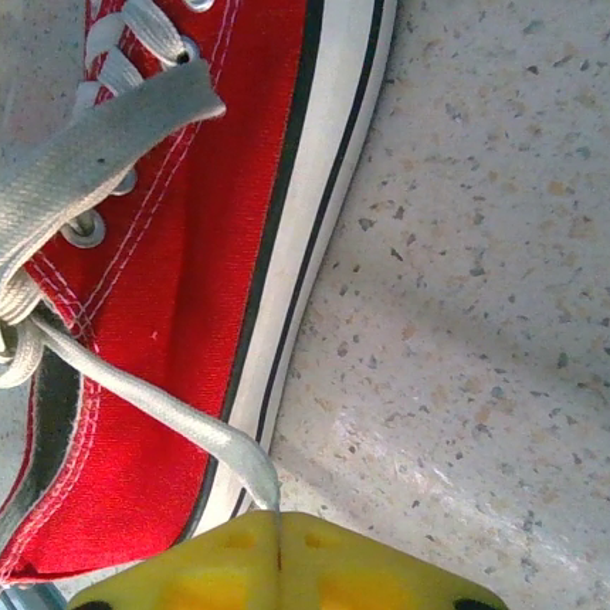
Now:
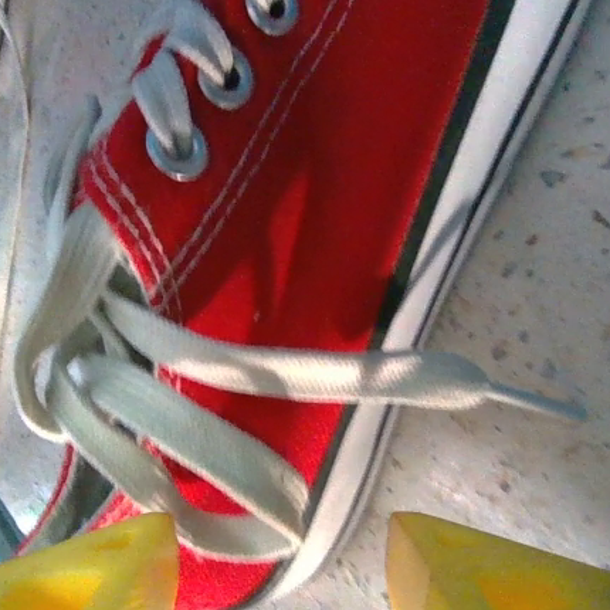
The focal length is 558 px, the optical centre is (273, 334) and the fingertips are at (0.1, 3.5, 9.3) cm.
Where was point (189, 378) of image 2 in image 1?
[106, 388]
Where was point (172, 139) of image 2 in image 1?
[78, 222]
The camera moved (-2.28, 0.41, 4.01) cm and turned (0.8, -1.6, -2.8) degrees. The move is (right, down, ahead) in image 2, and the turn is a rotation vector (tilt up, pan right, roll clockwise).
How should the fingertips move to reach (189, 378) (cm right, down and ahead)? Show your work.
Match in image 1: (106, 388)
Lens distortion: small
Corrected for the turn = (106, 388) rotated by (-0.8, 1.6, 2.8) degrees = (120, 388)
Shift in x = 120 - 189 = -69 px
Pixels from centre = 120 - 273 = -153 px
Depth = (focal length · move right - pixels from centre · move ahead) / shift = (558 · (-2.28) - (-153) · 4.01) / (-69) = (-1272.24 - (-613.53)) / (-69) = -658.71 / (-69) = 9.5 cm
Right of the camera = (x - centre x) · depth / focal length = (189 - 273) · 9.5 / 558 = -1.4 cm
Down from the camera = (y - centre y) · depth / focal length = (378 - 334) · 9.5 / 558 = 0.7 cm
Offset = (right, down, depth) - fingertips = (-1.4, 0.7, 9.5) - (0.1, 3.5, 9.3) = (-1.5, -2.8, 0.2) cm
Would closing now pinch that exact spot? no
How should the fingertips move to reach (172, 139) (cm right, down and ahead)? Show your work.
Match in image 1: (78, 222)
Lens distortion: small
Corrected for the turn = (78, 222) rotated by (-0.8, 1.6, 2.8) degrees = (101, 222)
Shift in y = 222 - 139 = 83 px
Pixels from centre = 222 - 334 = -112 px
Depth = (focal length · move down - pixels from centre · move ahead) / shift = (558 · 0.41 - (-112) · 4.01) / 83 = (228.78 - (-449.12)) / 83 = 677.9 / 83 = 8.2 cm
Right of the camera = (x - centre x) · depth / focal length = (172 - 273) · 8.2 / 558 = -1.5 cm
Down from the camera = (y - centre y) · depth / focal length = (139 - 334) · 8.2 / 558 = -2.9 cm
Offset = (right, down, depth) - fingertips = (-1.5, -2.9, 8.2) - (0.1, 3.5, 9.3) = (-1.6, -6.4, -1.1) cm
Would closing now pinch that exact spot? no
